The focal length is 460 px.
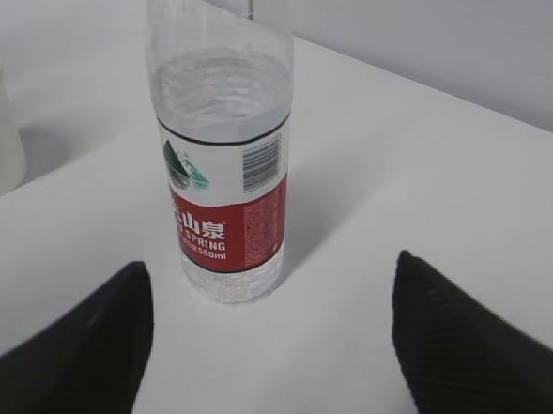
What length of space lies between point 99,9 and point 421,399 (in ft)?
2.046

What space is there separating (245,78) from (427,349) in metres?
0.118

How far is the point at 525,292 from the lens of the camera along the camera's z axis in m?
0.288

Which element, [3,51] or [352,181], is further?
[3,51]

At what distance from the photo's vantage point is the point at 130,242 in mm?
308

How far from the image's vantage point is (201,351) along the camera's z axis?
25.4cm

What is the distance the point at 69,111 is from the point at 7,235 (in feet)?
0.498

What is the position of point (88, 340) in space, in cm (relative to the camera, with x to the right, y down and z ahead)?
(-3.3, 2.4, 8.3)

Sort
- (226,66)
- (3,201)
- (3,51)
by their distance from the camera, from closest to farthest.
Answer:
(226,66), (3,201), (3,51)

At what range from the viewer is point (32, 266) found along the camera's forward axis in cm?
29.2

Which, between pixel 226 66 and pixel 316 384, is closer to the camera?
pixel 226 66

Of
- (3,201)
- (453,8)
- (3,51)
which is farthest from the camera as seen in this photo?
(3,51)

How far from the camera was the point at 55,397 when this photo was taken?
7.0 centimetres

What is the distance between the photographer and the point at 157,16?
0.167 metres

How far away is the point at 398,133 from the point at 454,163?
0.057 m

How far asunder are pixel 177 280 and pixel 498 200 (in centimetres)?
24.0

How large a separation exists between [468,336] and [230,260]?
0.553 ft

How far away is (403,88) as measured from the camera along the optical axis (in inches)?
18.30

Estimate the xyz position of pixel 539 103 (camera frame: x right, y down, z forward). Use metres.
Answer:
(0.239, -0.094, 0.419)

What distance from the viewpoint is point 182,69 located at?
0.566 ft

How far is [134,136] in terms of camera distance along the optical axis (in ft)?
1.294

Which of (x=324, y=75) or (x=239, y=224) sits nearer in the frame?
(x=239, y=224)

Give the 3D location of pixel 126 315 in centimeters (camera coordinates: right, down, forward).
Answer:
(-3.2, 2.3, 10.0)
